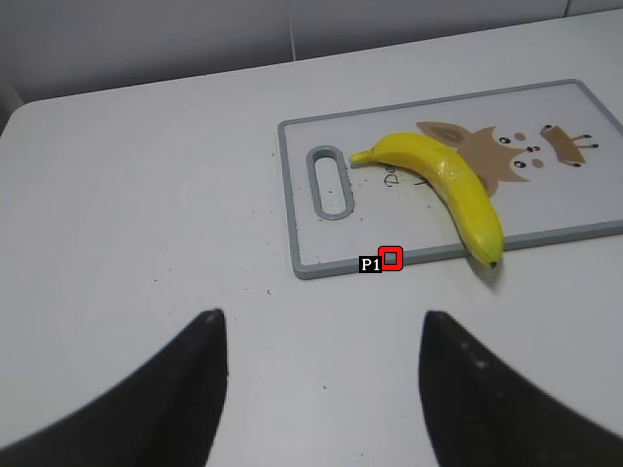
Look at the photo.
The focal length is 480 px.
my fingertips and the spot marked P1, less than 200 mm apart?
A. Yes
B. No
B
